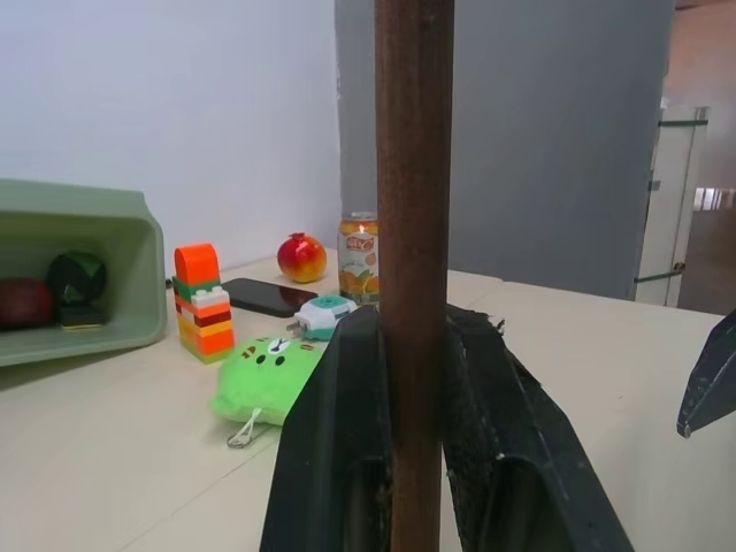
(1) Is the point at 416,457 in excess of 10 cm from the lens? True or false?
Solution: false
